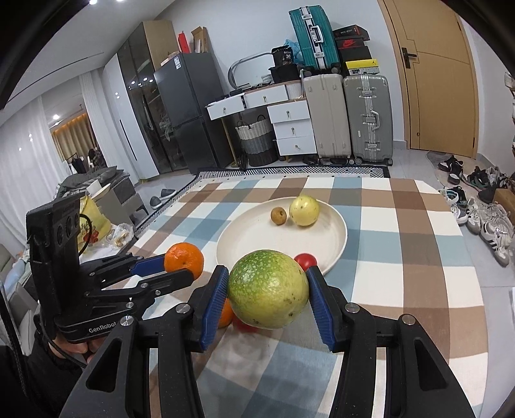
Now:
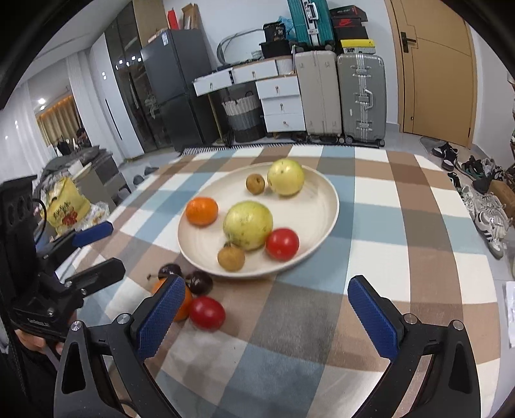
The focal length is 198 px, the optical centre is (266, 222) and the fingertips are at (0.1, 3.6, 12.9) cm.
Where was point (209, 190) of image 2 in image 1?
[239, 220]
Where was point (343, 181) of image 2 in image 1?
[351, 210]
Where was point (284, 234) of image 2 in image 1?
[305, 258]
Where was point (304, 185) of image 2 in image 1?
[319, 216]
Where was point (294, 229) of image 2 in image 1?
[312, 254]
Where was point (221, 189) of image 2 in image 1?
[249, 219]
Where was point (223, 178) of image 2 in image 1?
[250, 210]
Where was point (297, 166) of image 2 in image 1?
[313, 201]
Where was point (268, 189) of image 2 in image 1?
[290, 220]
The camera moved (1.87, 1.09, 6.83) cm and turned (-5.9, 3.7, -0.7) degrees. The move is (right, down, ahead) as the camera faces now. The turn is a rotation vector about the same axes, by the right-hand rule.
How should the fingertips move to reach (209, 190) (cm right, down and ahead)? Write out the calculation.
In image 1: (239, 220)
Lens distortion: too large to triangulate
Depth ≈ 33.7 cm
Right of the camera ≈ -10.1 cm
Down from the camera ≈ -5.6 cm
From the fingertips = (right, down, depth) − fingertips = (-10.1, -5.6, 33.7) − (0.1, 3.6, 12.9) = (-10.2, -9.2, 20.8) cm
Would the fingertips close on that exact spot? no
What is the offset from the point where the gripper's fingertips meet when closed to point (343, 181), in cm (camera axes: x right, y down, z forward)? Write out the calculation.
In image 1: (351, 210)
Lens distortion: too large to triangulate
Depth ≈ 32.7 cm
Right of the camera ≈ 13.7 cm
Down from the camera ≈ -7.2 cm
From the fingertips = (right, down, depth) − fingertips = (13.7, -7.2, 32.7) − (0.1, 3.6, 12.9) = (13.6, -10.8, 19.8) cm
Would the fingertips close on that exact spot? no
